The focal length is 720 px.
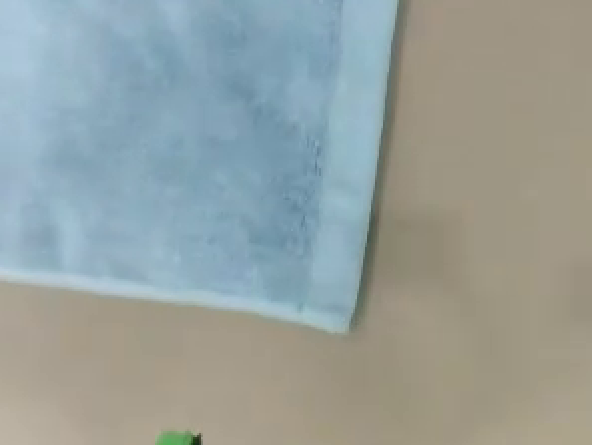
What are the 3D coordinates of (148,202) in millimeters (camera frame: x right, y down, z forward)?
(-57, -8, 274)

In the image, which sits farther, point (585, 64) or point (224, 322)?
point (224, 322)

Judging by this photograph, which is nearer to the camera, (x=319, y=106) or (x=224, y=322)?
(x=319, y=106)

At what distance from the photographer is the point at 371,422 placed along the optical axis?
274 millimetres

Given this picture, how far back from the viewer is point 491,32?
23.8 centimetres

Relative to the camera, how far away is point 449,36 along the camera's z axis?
0.242m

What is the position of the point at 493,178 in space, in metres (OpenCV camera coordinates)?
(0.069, -0.016, 0.248)

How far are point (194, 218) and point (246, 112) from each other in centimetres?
4.4

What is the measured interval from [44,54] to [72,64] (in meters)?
0.014

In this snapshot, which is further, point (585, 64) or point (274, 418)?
point (274, 418)

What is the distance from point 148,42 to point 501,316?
0.165m

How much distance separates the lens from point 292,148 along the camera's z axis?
259mm

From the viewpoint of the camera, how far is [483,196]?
9.82 inches

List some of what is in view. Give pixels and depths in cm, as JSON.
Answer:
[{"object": "towel", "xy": [72, 14], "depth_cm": 26.6}]

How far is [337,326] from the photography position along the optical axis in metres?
0.269

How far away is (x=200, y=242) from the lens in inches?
10.74

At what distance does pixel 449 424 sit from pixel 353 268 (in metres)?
0.072

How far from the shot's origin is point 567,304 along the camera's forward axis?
0.823 ft
